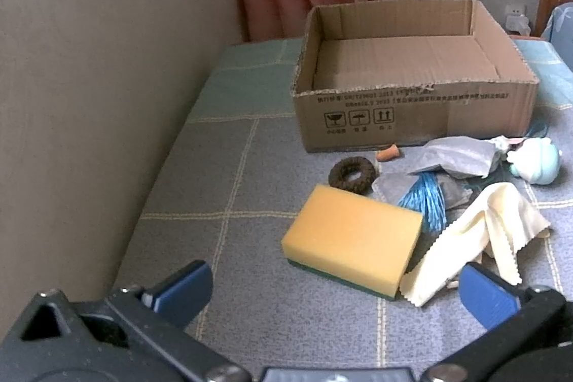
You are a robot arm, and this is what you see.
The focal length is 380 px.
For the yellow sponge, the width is 10.2 cm.
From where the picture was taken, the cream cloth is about 29.6 cm away.
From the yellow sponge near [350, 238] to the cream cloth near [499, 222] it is 12.7 cm.
